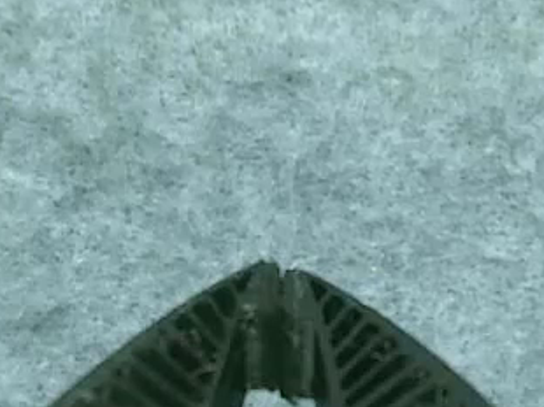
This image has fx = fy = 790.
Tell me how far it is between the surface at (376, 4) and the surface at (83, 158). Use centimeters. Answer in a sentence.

The vector from the surface at (376, 4) to the surface at (83, 158) has a length of 7 cm.

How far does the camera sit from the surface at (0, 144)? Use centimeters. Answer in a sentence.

The surface at (0, 144) is at a depth of 16 cm.

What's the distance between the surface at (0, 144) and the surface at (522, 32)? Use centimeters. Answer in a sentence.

From the surface at (0, 144) to the surface at (522, 32) it is 11 cm.

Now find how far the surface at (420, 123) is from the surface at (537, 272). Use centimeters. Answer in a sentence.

The estimated distance from the surface at (420, 123) to the surface at (537, 272) is 4 cm.

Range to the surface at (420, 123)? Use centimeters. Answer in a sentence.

From where the picture was taken, the surface at (420, 123) is about 15 cm away.

